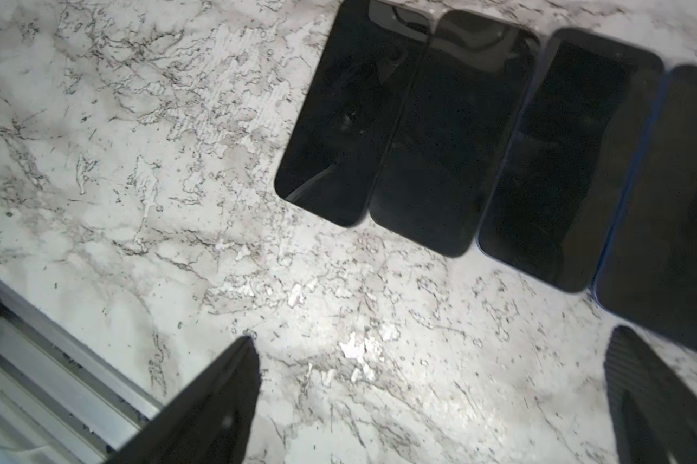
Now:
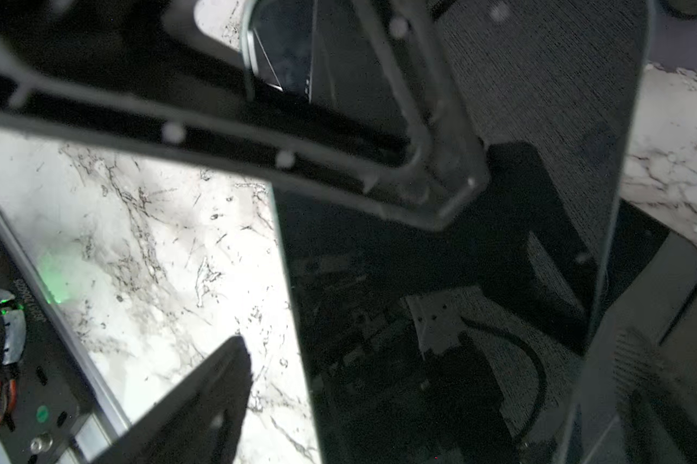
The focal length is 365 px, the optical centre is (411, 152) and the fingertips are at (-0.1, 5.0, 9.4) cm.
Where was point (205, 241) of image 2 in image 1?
[79, 141]
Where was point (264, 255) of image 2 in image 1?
[131, 134]
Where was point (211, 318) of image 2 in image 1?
[94, 198]
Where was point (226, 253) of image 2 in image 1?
[98, 144]
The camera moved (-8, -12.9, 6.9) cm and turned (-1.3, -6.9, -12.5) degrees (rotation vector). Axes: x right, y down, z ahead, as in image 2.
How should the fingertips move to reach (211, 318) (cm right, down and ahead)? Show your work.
In image 1: (94, 198)
Lens distortion: small
With the camera's turn undone = (94, 198) rotated by (1.3, 6.9, 12.5) degrees = (163, 127)
Shift in y = 127 − 318 = -191 px
Pixels from centre = 127 − 152 = -25 px
Depth = (focal length × move down − pixels from centre × move ahead) / shift = (365 × (-12.9) − (-25) × 6.9) / (-191) = (-4708.5 − (-172.5)) / (-191) = -4536 / (-191) = 23.7 cm
Right of the camera ≈ -13.0 cm
Down from the camera ≈ 10.2 cm
Offset = (right, down, depth) − fingertips = (-13.0, 10.2, 23.7) − (-0.1, 5.0, 9.4) = (-12.9, 5.2, 14.3) cm
Would the fingertips close on that exact spot? no
